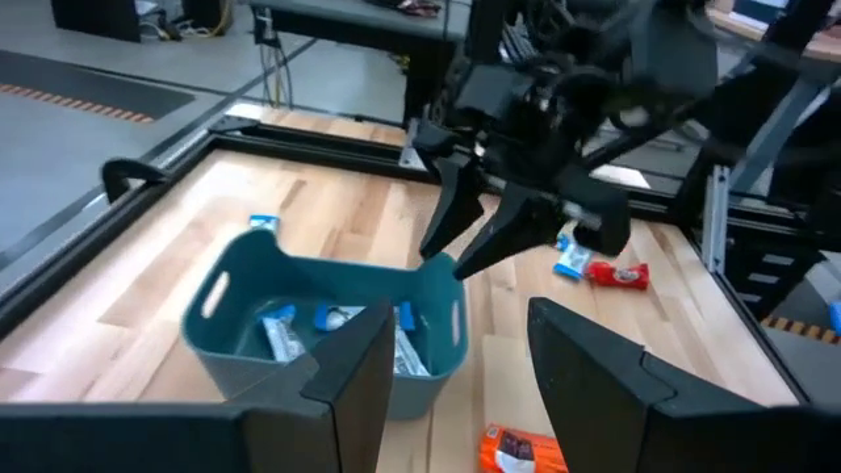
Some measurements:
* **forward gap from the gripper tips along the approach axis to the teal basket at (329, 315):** 10.0 inches.
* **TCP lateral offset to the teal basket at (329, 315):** Left: 4.0 inches.
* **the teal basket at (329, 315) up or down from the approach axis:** Down.
